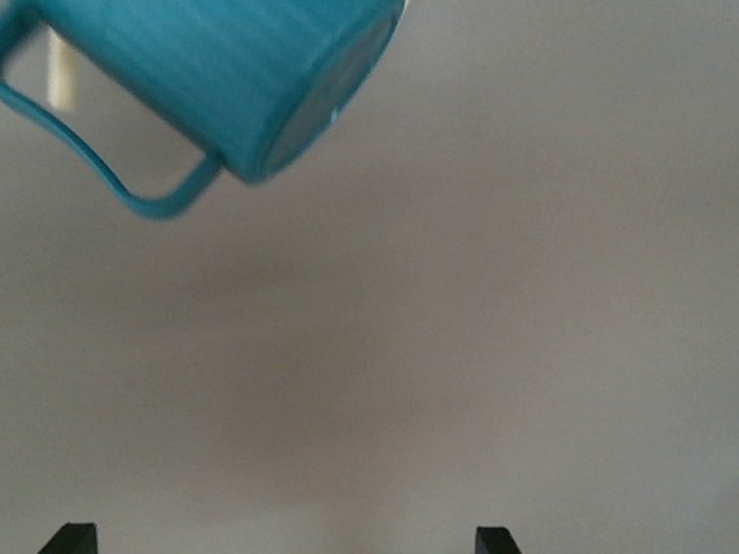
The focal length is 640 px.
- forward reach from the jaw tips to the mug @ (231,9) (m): 0.006
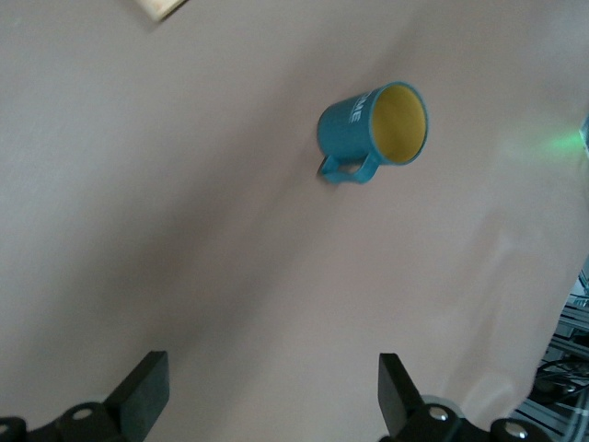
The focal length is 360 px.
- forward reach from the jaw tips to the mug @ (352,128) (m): 0.200
